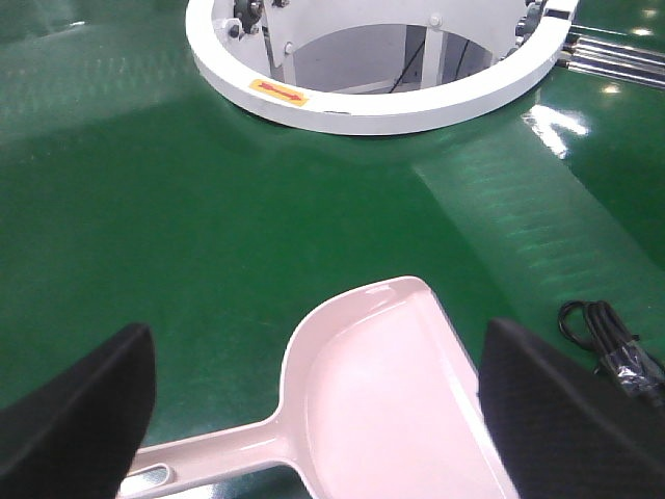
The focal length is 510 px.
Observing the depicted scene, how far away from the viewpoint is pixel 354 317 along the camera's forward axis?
46.2 centimetres

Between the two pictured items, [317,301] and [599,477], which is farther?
[317,301]

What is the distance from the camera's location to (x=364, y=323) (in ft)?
1.53

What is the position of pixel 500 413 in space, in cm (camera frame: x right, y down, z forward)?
(3.8, 4.0, 11.0)

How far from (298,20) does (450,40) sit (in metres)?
0.33

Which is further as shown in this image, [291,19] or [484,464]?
[291,19]

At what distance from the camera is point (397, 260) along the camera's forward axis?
20.13 inches

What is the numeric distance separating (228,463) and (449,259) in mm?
279

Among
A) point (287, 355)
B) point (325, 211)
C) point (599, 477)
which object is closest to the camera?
point (599, 477)

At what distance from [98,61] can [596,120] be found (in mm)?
694

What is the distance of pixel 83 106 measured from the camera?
709 millimetres

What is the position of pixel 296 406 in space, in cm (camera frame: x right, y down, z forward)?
(-1.8, 13.8, 39.5)

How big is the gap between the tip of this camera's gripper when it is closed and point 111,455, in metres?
0.05

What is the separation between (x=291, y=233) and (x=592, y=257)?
0.972 ft

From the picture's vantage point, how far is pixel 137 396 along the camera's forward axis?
104 millimetres

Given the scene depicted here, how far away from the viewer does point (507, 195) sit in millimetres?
555

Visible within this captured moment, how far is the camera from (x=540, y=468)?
0.09 meters

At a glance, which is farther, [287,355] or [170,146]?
[170,146]

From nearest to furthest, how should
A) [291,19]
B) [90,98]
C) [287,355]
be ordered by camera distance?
[287,355] < [90,98] < [291,19]

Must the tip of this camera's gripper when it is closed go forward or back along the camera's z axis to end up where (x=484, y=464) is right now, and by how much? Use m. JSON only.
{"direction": "forward", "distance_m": 0.267}

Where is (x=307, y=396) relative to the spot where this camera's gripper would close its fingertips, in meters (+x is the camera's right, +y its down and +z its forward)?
(-0.011, 0.111, 0.306)

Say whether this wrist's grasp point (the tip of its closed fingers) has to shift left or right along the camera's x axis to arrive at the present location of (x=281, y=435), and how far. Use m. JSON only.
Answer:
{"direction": "left", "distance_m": 0.027}

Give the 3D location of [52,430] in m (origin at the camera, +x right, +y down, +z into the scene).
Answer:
(-0.038, 0.029, 0.074)

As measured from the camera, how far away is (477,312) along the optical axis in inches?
18.43

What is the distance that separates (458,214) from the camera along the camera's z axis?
1.781 feet

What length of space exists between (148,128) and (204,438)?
447mm

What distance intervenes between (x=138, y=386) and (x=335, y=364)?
1.162 feet
